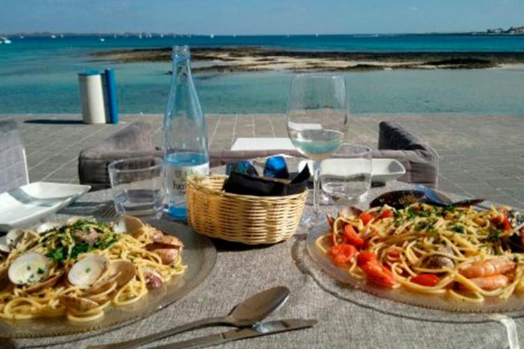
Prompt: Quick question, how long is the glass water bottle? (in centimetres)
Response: about 27.8 cm

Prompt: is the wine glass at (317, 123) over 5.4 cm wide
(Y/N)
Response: Y

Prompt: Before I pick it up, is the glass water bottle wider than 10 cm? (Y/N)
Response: N

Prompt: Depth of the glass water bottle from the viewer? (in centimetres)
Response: about 129.7 cm

